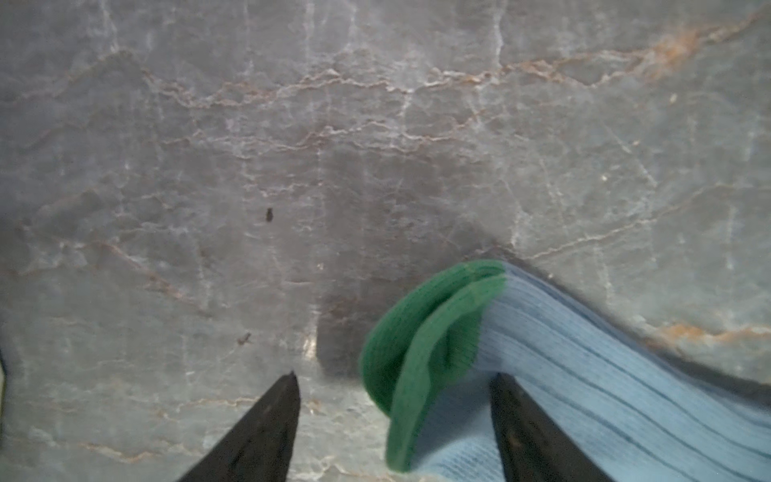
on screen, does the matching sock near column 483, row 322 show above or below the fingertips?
In the photo, the matching sock near column 483, row 322 is above the fingertips.
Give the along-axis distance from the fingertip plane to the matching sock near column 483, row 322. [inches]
0.7 in ahead.
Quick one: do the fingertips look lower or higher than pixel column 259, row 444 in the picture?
The fingertips are higher in the picture.
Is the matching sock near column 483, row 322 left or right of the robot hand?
Right!
